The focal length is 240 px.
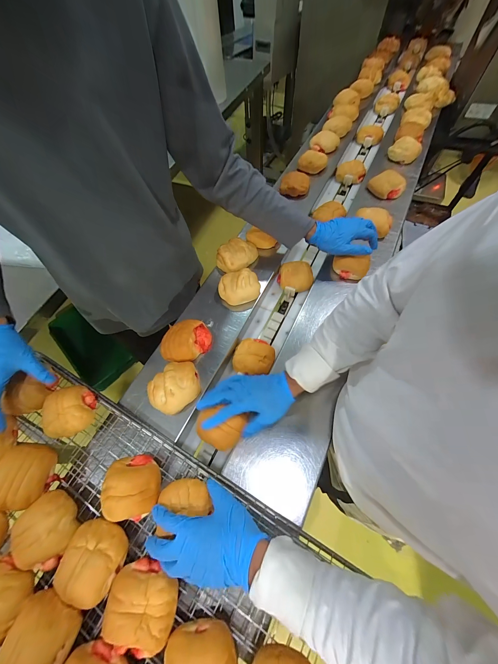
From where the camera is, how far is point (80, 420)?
43.8 cm

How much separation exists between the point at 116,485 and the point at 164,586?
0.151 m

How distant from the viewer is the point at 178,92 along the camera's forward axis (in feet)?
1.271

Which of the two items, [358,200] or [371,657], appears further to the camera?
[358,200]

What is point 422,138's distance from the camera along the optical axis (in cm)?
82.4

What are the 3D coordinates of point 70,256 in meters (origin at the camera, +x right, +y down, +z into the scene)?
(-0.341, -0.145, 0.463)

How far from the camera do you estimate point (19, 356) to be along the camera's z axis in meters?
0.423

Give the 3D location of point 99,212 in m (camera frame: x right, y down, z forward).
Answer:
(-0.277, -0.221, 0.450)

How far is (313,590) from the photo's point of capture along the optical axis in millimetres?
260

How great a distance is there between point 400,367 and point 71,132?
556 mm

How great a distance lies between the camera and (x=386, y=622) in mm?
240

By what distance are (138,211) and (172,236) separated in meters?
0.101

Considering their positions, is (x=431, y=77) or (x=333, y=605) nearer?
(x=333, y=605)

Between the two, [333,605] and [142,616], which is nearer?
[333,605]

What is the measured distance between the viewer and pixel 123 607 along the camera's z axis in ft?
1.033

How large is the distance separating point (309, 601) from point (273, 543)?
6.3cm

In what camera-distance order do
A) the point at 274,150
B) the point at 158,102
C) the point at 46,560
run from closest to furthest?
the point at 46,560 → the point at 158,102 → the point at 274,150

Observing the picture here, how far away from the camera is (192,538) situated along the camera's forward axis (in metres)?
0.315

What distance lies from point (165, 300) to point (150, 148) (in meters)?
0.326

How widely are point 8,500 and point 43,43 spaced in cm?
62.0

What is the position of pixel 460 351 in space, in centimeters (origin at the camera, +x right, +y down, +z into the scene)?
(17.1, 1.6, 19.6)

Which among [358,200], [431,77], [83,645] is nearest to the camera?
[83,645]

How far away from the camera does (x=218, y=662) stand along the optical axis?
29.5 centimetres
